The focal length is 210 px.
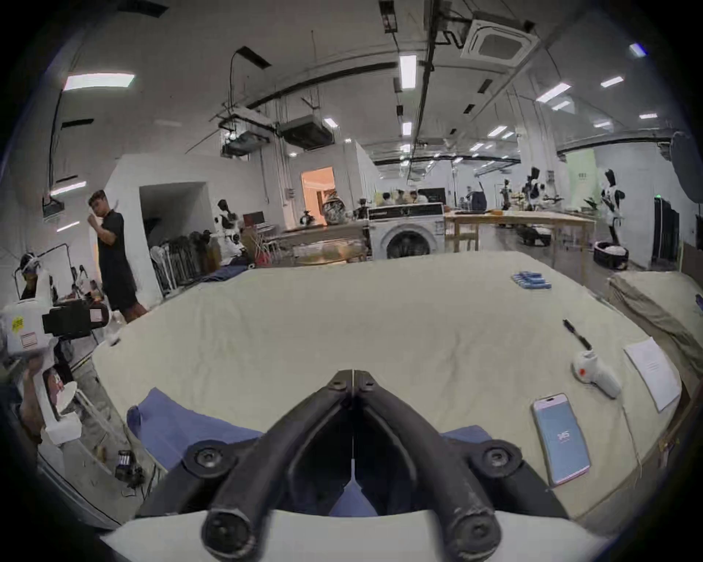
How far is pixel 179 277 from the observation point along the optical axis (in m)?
3.886

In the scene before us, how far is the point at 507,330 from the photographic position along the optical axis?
39.8cm

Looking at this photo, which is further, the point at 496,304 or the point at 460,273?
the point at 460,273

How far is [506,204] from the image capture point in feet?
15.950

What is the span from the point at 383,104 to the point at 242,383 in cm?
864.9

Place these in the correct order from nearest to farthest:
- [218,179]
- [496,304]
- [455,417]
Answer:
[455,417]
[496,304]
[218,179]

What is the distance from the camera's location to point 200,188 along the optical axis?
162.16 inches

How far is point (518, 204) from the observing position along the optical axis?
4.686 metres

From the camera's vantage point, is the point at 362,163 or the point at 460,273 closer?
the point at 460,273

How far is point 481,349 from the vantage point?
367 millimetres

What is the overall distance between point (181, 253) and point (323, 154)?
16.665ft

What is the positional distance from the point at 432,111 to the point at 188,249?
358.39 inches

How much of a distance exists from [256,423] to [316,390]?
0.418 feet

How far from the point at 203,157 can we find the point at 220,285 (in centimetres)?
520.1

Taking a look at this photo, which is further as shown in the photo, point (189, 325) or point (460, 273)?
point (460, 273)

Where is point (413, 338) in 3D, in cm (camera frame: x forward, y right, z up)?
(45.7, 14.3, -13.2)

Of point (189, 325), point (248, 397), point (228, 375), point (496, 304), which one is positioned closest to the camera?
point (248, 397)

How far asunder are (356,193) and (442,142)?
14.017 feet

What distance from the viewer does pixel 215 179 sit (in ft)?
14.174

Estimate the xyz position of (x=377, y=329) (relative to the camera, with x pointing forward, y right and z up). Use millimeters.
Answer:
(516, 66, -122)

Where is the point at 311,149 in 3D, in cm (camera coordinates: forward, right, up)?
(585.1, -131.8, 430.9)

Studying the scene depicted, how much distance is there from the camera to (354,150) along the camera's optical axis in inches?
223.56

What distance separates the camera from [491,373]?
0.303m
